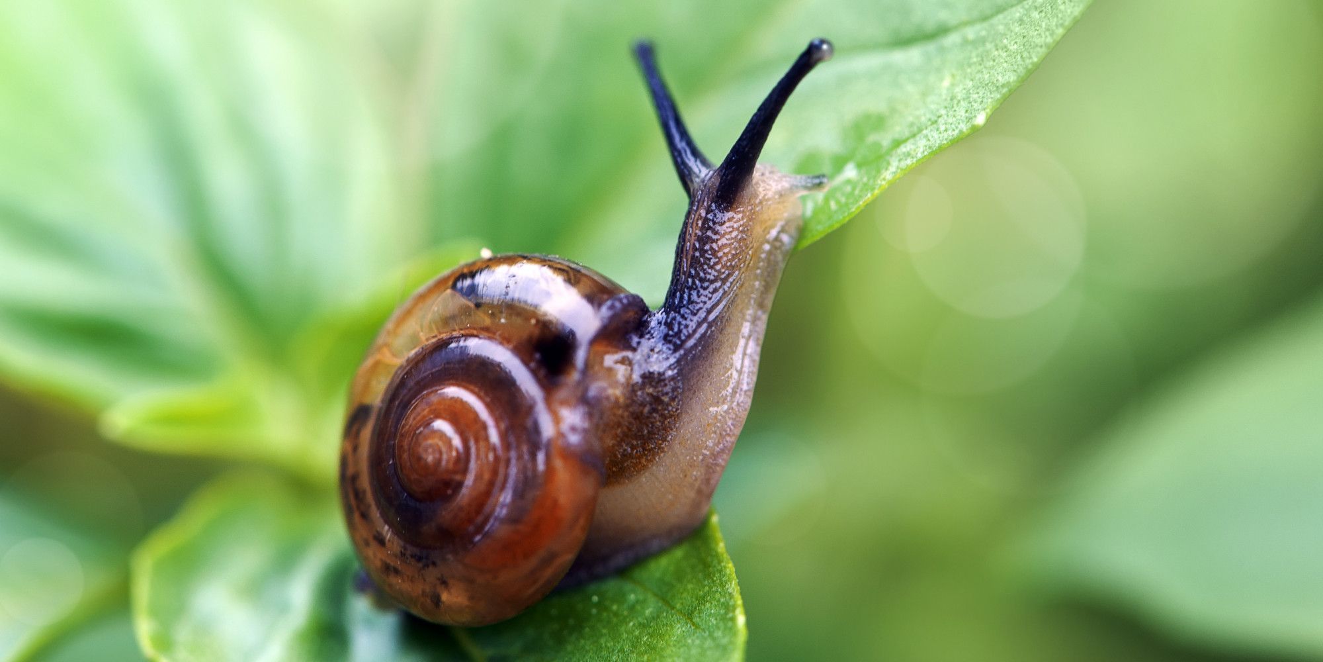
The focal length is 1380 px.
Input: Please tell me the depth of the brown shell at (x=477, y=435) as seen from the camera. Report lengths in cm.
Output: 5.3 cm.
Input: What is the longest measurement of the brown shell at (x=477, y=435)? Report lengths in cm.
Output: It comes to about 1.5 cm.
